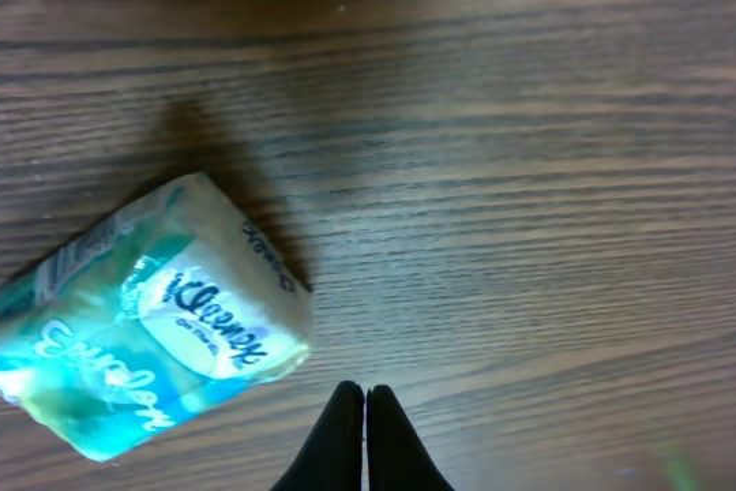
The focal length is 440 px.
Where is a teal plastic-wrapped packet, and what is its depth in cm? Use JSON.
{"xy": [157, 319], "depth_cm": 9.3}
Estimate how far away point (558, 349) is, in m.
0.156
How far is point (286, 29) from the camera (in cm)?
9.1
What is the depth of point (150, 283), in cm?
8.9
